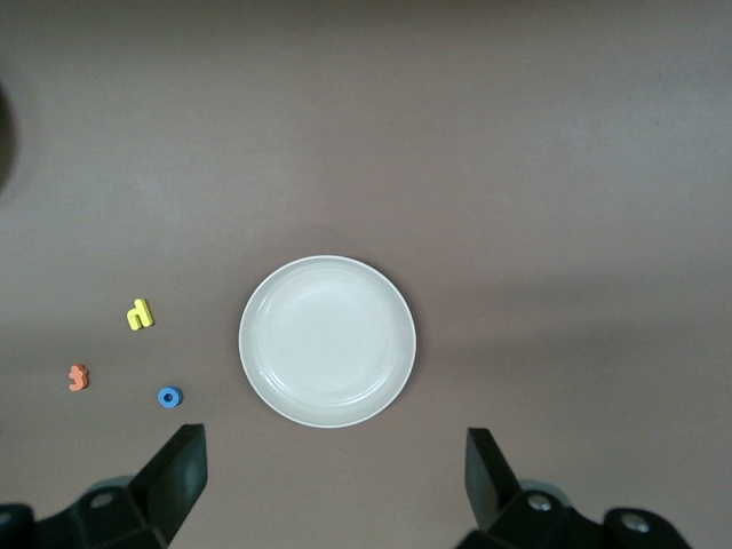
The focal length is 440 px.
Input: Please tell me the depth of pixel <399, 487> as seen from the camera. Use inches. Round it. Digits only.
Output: 21
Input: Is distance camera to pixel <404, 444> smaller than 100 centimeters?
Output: yes
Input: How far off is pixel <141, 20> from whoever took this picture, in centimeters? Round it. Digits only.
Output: 48
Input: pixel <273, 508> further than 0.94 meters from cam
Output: no
